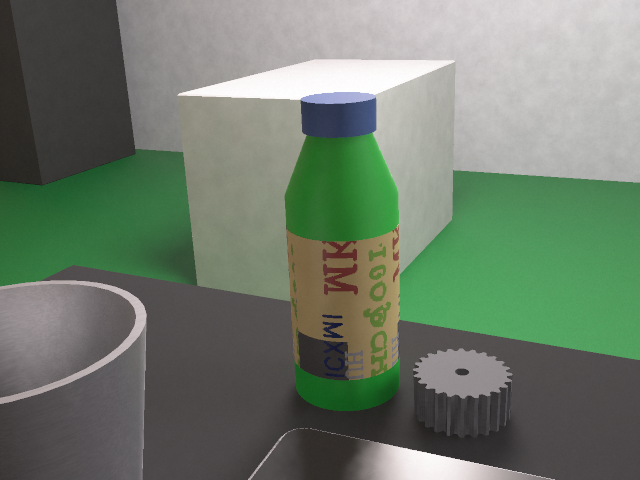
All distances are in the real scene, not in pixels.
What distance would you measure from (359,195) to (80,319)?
11.1 centimetres

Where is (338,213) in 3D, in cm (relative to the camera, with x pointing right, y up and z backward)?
(0.7, 1.0, -27.9)

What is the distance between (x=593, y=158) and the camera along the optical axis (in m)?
2.869

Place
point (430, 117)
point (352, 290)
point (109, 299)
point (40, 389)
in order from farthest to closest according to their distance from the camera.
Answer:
point (430, 117) → point (352, 290) → point (109, 299) → point (40, 389)

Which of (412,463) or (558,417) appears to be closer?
(412,463)

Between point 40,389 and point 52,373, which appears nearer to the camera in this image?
point 40,389

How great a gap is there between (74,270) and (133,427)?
0.293 metres

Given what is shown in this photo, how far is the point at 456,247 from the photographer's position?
88.17 inches

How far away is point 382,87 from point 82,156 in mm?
1996

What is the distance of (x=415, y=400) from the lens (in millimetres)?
302

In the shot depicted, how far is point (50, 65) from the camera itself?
3127mm

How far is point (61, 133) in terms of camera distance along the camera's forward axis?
10.584ft

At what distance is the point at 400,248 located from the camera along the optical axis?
2.025 metres

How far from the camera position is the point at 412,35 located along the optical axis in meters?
3.010

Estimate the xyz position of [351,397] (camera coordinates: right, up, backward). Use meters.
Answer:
(0.013, -0.067, -0.306)

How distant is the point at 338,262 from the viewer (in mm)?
286

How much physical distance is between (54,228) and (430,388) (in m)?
2.503
